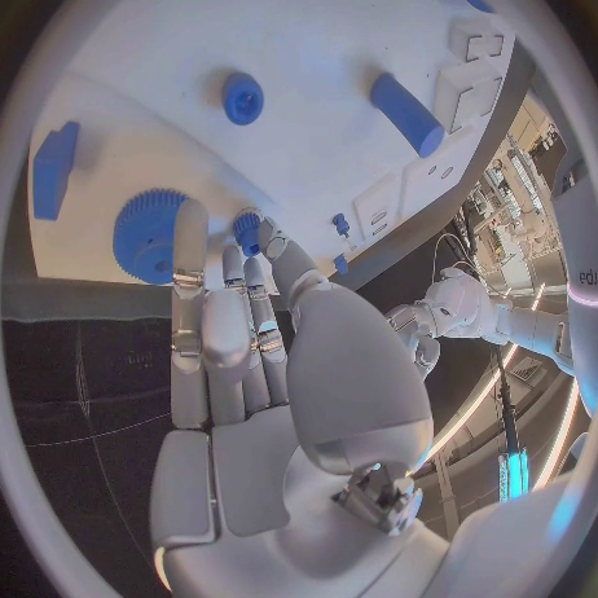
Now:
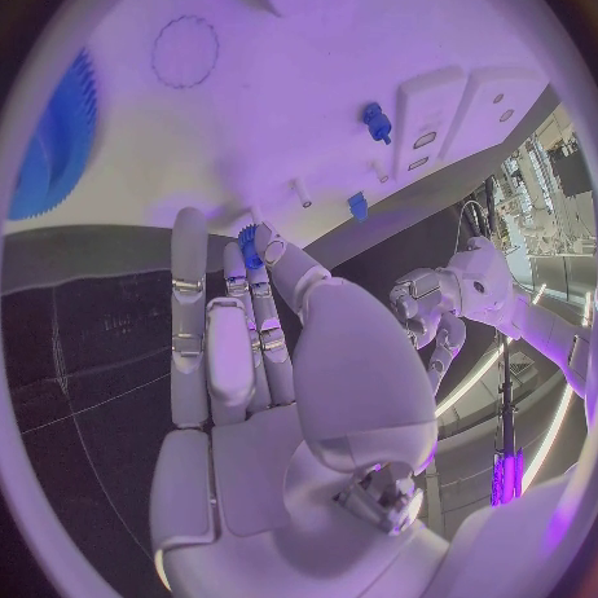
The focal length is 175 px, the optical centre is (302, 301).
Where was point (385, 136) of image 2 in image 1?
[345, 233]
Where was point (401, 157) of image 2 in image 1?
[365, 231]
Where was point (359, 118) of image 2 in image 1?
[330, 222]
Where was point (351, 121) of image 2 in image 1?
[326, 226]
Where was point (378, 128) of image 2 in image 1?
[341, 229]
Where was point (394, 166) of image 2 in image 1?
[362, 235]
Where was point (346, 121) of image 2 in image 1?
[323, 227]
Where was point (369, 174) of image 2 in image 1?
[344, 244]
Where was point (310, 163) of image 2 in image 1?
[304, 250]
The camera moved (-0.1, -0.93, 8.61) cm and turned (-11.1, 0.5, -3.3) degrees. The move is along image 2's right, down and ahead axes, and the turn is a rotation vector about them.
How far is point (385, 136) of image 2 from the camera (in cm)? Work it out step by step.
Match in image 1: (345, 233)
Lens distortion: too large to triangulate
Depth by eye ~ 8.2 cm
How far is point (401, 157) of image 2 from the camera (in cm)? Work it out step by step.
Match in image 1: (365, 231)
Lens distortion: too large to triangulate
Depth by eye ~ 12.6 cm
